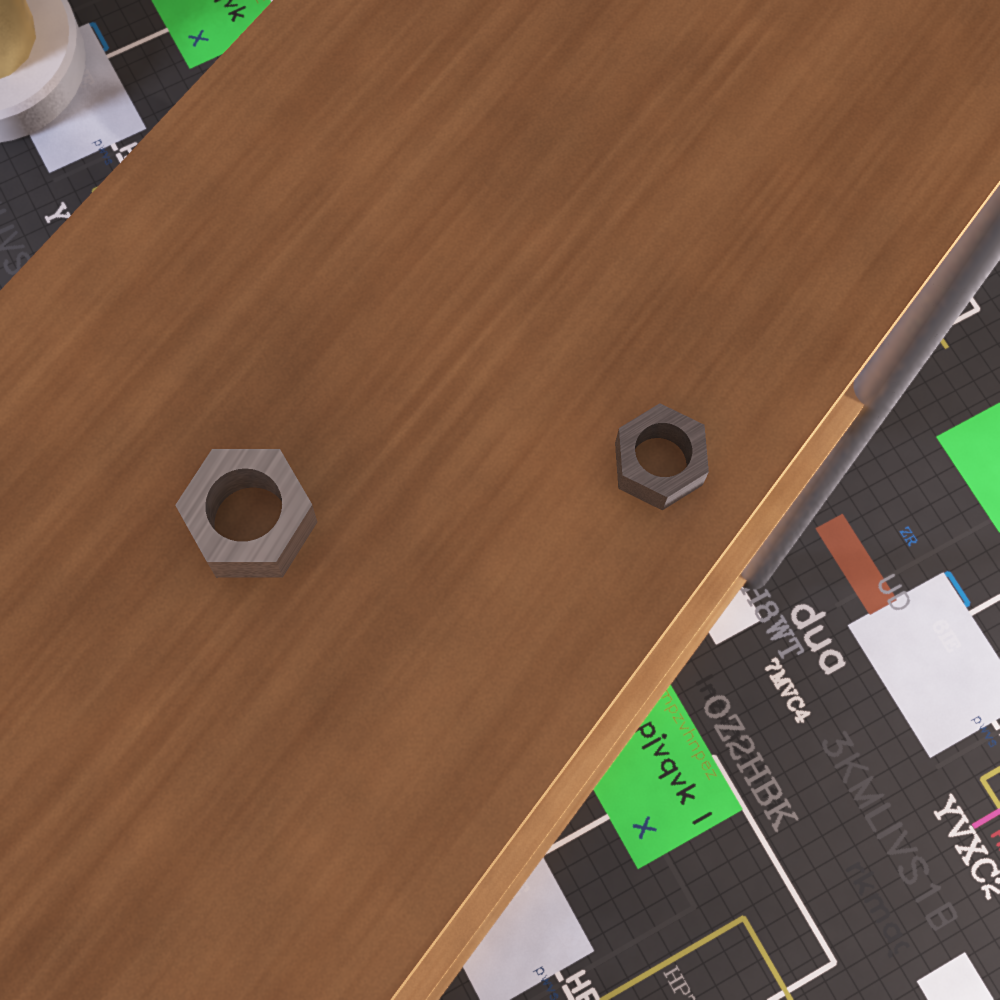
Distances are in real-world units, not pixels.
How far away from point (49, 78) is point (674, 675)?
563 millimetres

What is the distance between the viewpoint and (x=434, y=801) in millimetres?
346

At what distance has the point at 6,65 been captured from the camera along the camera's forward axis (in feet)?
3.461

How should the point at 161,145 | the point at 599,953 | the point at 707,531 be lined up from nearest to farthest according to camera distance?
the point at 707,531 < the point at 161,145 < the point at 599,953

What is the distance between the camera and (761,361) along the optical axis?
1.239ft

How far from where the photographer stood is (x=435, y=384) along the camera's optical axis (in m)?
0.374

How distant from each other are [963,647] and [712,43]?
2.210 feet

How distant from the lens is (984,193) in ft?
1.287

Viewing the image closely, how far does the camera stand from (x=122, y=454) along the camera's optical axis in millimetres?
367

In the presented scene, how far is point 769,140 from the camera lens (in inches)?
15.56

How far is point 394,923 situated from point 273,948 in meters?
0.026

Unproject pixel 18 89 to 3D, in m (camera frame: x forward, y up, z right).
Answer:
(1.062, 0.270, -0.317)

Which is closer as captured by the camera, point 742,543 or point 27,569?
point 27,569

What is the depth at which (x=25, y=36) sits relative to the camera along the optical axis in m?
1.057

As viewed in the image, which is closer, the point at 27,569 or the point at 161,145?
the point at 27,569

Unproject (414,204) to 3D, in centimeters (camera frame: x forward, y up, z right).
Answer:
(38.8, 7.1, -2.1)

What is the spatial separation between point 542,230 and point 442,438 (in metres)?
0.058
